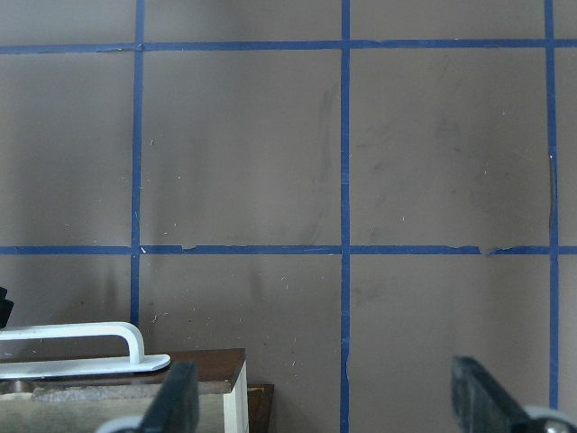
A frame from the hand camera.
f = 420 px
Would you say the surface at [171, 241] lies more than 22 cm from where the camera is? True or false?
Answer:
True.
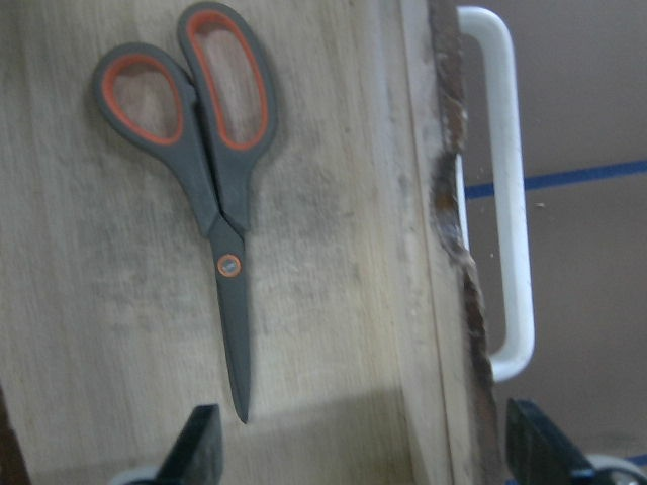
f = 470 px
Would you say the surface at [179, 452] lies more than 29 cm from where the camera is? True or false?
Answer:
False.
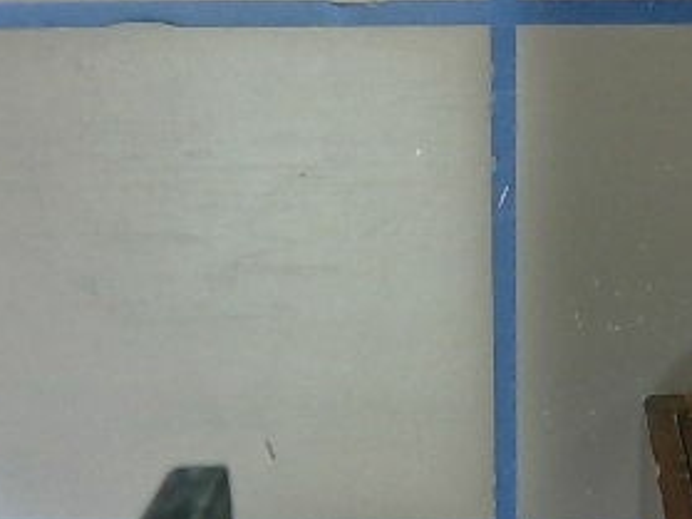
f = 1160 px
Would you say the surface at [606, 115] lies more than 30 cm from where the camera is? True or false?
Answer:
True.
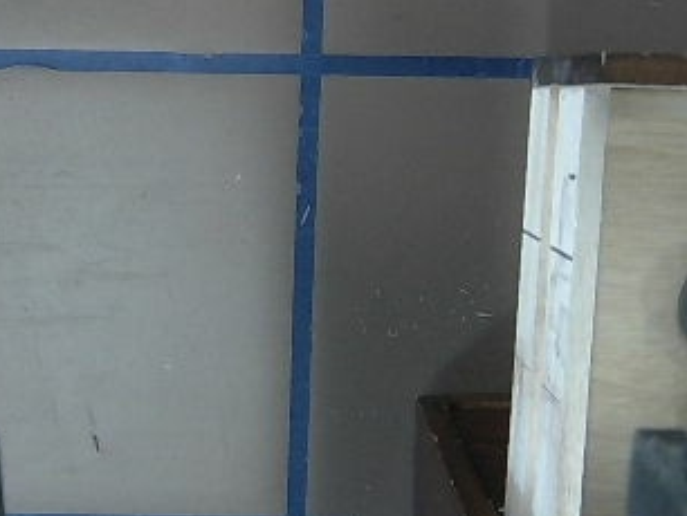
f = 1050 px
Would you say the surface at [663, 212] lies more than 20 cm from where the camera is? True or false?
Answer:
True.
